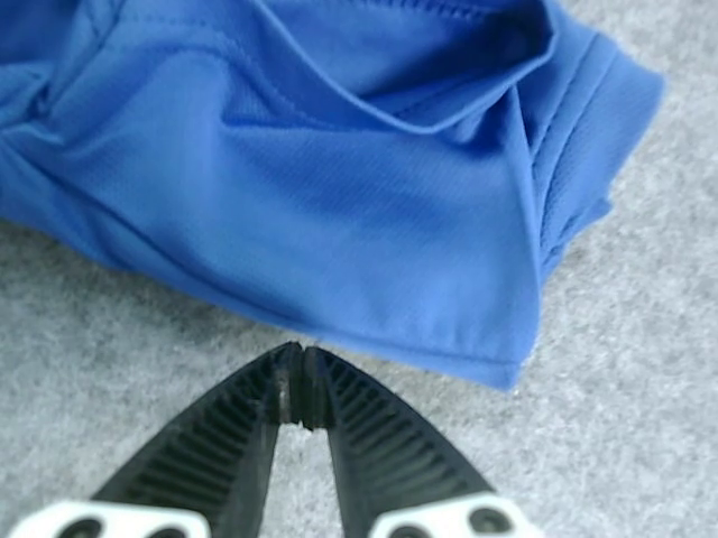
Q1. What's the camera depth reading for point x=414, y=341? Use millimeters. Reply in plain English.
A1. The distance between the lens and point x=414, y=341 is 140 mm.

Q2. Give the range difference of point x=590, y=387 relative to point x=168, y=463. Use millimeters. Reply in plain English.
A2. Behind point x=168, y=463, at a greater camera distance, sits point x=590, y=387, by 80 mm.

Q3. i need the depth for point x=140, y=299
Use millimeters. Reply in plain English.
A3. From the lens, point x=140, y=299 is about 138 mm away.

Q4. How far apart are point x=414, y=341 and point x=168, y=463 in real space, point to point? Use millimeters. Reply in plain English.
A4. The segment joining point x=414, y=341 and point x=168, y=463 has a length of 73 mm.

